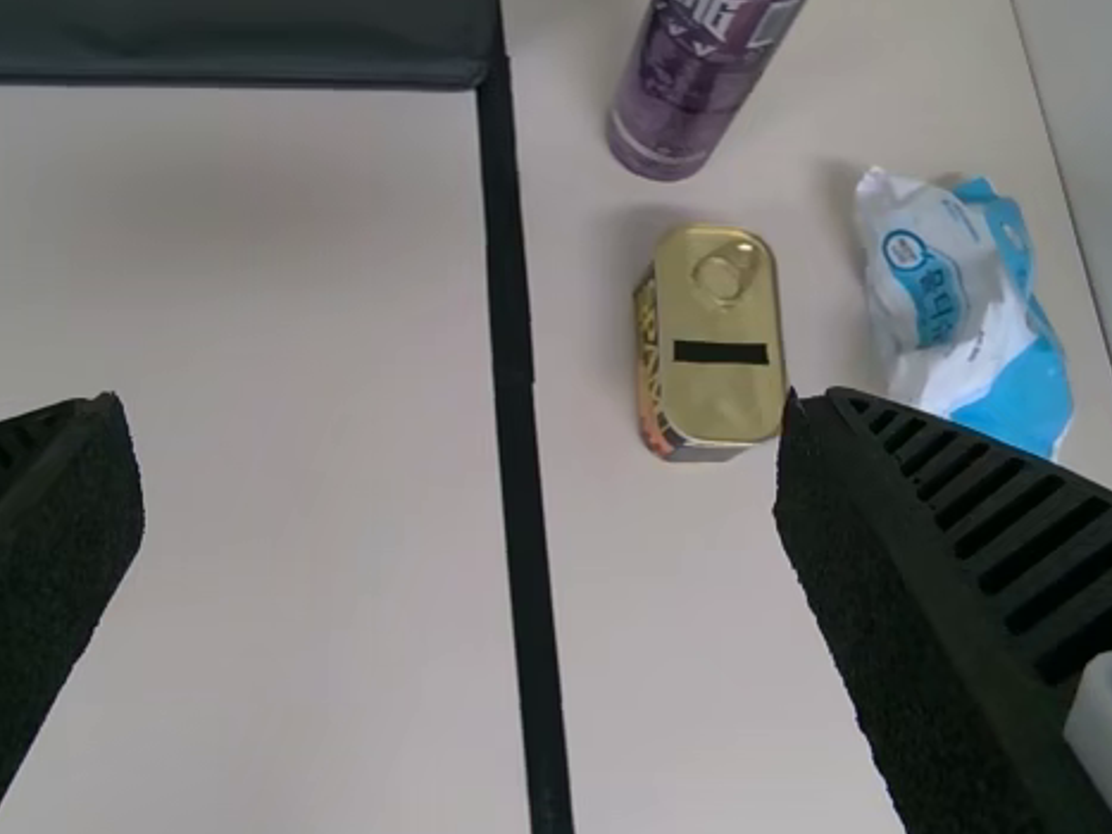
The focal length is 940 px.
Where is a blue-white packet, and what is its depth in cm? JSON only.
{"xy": [965, 337], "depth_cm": 39.8}
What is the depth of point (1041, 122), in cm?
52.5
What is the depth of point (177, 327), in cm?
42.0
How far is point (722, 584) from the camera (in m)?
0.415
